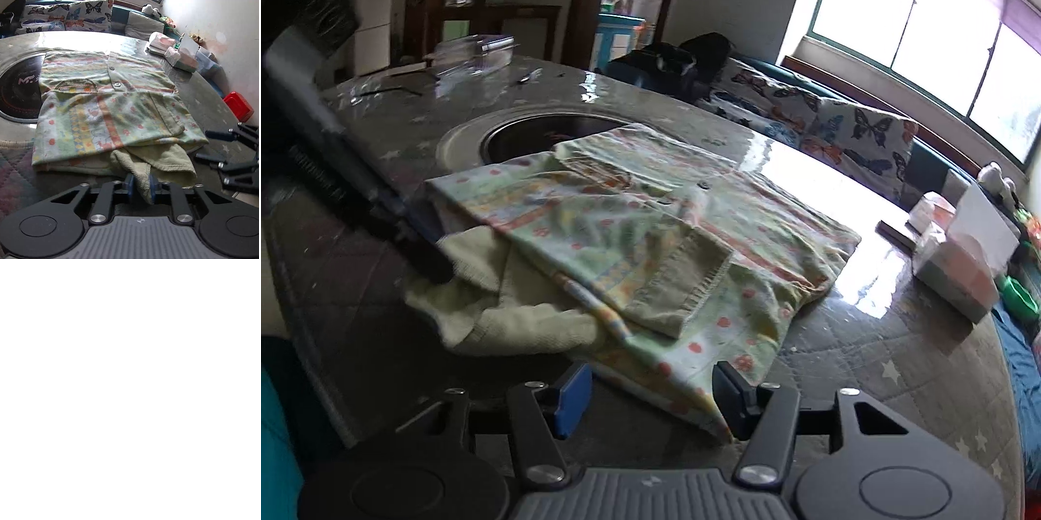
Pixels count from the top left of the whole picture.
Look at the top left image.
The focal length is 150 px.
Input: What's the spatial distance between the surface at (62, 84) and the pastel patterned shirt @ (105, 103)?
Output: Roughly 10.0 cm.
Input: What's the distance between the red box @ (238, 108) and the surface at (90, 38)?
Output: Roughly 141.3 cm.
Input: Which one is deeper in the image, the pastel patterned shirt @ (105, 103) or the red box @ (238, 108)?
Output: The red box.
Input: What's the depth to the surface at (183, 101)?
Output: Roughly 36.1 cm.
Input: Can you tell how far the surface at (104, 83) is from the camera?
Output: Roughly 28.9 cm.
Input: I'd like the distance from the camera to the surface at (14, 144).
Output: Roughly 15.6 cm.
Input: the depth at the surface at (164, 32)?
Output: Roughly 196.8 cm.
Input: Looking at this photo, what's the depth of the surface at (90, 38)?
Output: Roughly 44.9 cm.
